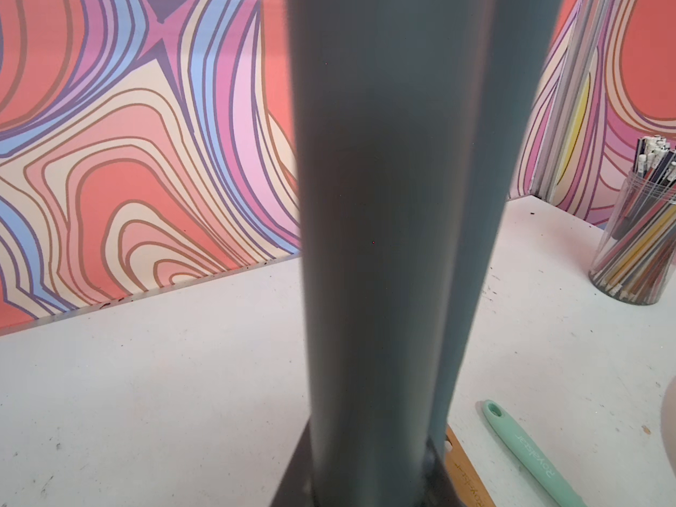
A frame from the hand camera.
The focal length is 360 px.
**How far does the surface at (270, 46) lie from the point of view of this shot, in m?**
The camera sees the surface at (270, 46) at a depth of 0.443 m.

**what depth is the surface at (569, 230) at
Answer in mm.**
The surface at (569, 230) is at a depth of 622 mm.

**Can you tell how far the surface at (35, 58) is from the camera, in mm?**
In camera coordinates, the surface at (35, 58) has a depth of 359 mm.

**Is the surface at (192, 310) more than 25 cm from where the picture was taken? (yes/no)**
Yes

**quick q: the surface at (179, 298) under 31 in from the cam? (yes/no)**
Yes

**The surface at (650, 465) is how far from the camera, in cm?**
The surface at (650, 465) appears at a camera distance of 29.7 cm.

